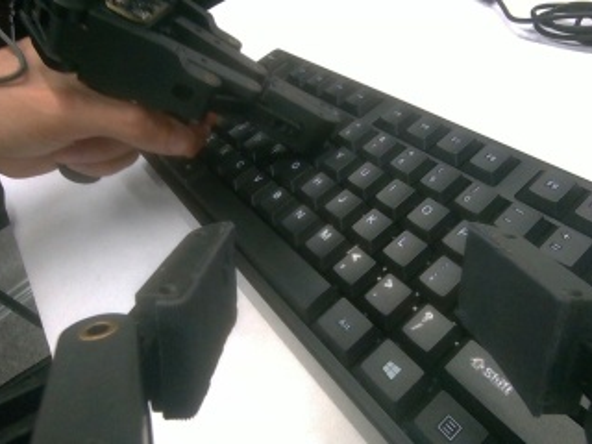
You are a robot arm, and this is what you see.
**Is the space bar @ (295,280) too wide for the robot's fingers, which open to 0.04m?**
Nope.

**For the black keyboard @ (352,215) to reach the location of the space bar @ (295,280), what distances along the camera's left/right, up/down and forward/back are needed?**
Left 0.025m; down 0.027m; back 0.012m.

